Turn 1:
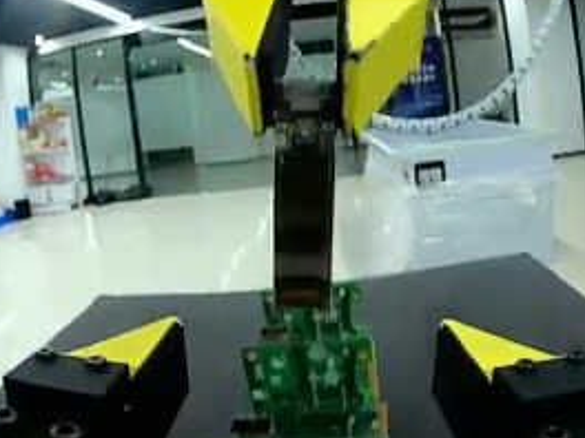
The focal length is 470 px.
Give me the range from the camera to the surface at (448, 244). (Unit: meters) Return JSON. {"estimate_m": 2.34}
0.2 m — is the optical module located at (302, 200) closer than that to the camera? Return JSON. {"estimate": true}
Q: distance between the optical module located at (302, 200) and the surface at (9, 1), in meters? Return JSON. {"estimate_m": 5.50}
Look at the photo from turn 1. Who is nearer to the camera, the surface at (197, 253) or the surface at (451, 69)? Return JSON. {"estimate": "surface at (197, 253)"}
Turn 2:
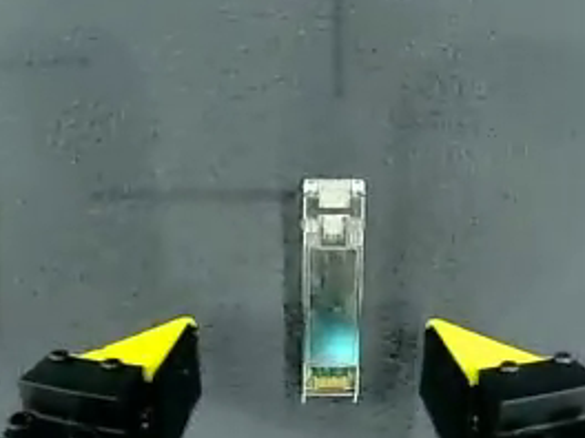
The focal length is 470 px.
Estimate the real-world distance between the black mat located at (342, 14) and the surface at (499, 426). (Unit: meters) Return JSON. {"estimate_m": 0.10}
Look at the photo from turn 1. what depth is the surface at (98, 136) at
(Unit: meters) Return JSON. {"estimate_m": 5.62}
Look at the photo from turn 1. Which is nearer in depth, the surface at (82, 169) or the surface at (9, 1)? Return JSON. {"estimate": "surface at (9, 1)"}
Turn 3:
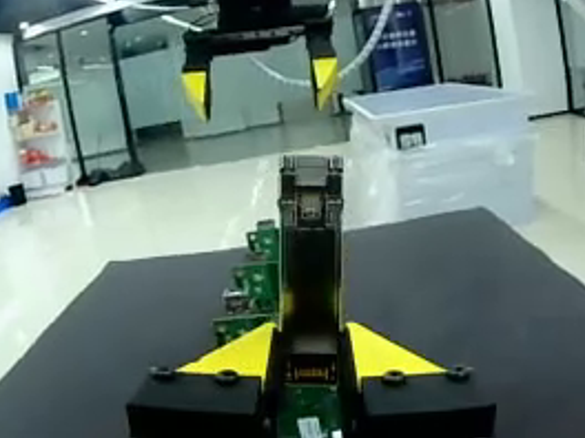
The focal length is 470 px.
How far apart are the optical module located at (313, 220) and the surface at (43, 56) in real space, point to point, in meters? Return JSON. {"estimate_m": 6.80}
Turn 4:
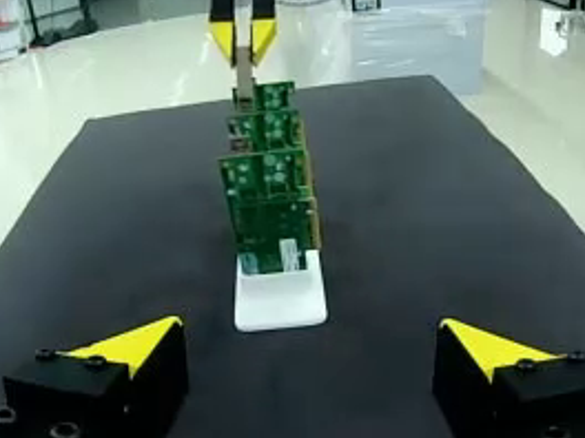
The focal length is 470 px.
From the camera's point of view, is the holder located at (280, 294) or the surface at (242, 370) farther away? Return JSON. {"estimate": "holder located at (280, 294)"}
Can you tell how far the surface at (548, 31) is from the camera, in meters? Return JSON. {"estimate_m": 3.92}
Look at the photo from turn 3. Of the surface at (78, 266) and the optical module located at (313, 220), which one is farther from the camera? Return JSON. {"estimate": "surface at (78, 266)"}
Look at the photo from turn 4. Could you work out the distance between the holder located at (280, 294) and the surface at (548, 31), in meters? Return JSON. {"estimate_m": 4.75}
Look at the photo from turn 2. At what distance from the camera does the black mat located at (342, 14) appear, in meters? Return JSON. {"estimate_m": 0.11}
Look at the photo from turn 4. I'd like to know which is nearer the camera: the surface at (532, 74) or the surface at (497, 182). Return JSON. {"estimate": "surface at (497, 182)"}
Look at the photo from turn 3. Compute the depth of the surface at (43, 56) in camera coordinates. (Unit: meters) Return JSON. {"estimate_m": 5.54}
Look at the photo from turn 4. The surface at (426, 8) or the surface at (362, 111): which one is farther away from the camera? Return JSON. {"estimate": "surface at (426, 8)"}
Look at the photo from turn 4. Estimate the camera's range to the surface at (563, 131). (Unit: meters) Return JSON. {"estimate_m": 2.26}
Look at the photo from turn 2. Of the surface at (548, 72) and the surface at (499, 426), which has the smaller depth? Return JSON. {"estimate": "surface at (499, 426)"}
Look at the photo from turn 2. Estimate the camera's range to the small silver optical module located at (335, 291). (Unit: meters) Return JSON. {"estimate_m": 0.11}
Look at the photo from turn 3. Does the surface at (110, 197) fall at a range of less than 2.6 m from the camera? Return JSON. {"estimate": false}
